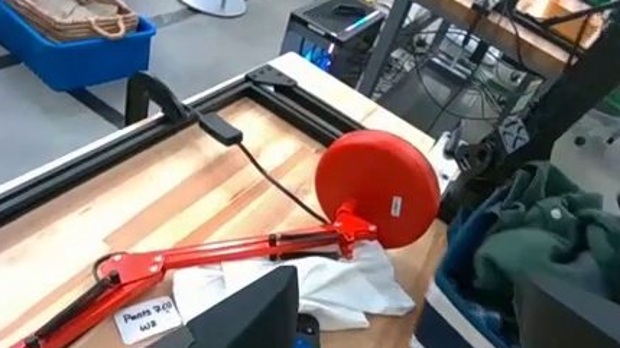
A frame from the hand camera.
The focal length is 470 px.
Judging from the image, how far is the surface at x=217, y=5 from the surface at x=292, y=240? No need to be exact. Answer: Roughly 261 centimetres.
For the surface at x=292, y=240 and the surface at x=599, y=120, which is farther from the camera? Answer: The surface at x=599, y=120 is further away.
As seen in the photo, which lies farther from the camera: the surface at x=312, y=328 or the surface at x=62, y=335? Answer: The surface at x=312, y=328.
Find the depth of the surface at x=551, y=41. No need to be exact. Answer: Approximately 149 centimetres.
